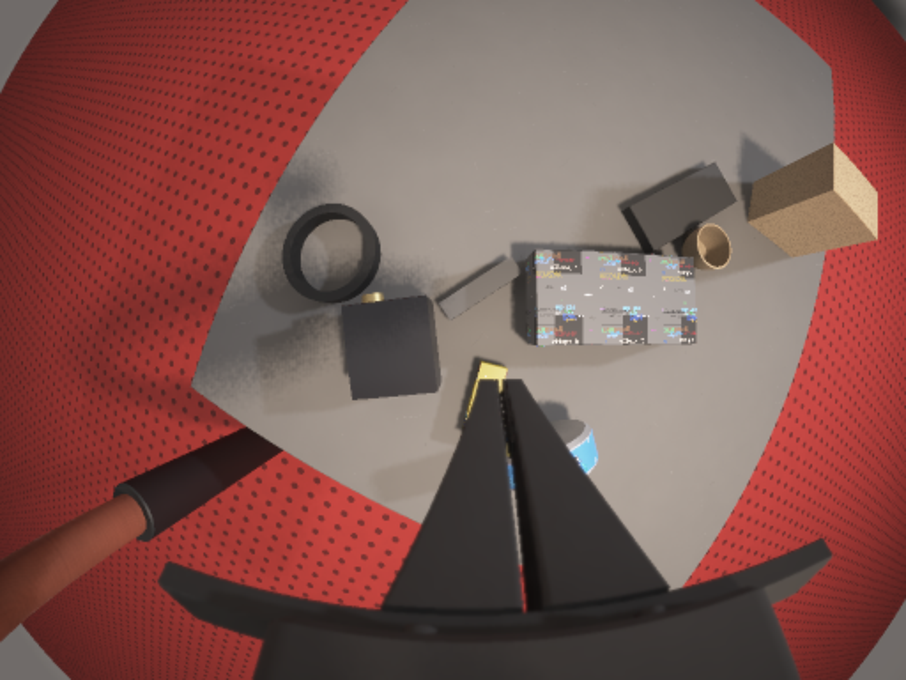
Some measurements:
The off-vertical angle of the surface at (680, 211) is 90 deg.
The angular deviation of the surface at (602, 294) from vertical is 90 deg.
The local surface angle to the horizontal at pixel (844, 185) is 1 deg.
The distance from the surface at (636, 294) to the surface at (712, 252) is 5 in.
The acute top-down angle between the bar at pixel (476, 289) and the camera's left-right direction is 33 deg.
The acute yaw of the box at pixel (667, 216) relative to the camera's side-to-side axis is 29 deg.
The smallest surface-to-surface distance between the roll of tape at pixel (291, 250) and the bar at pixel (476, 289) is 3 in.
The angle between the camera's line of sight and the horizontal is 88 deg.
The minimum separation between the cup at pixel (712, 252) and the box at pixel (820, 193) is 3 in.
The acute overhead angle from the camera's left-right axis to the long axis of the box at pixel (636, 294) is 0 deg.
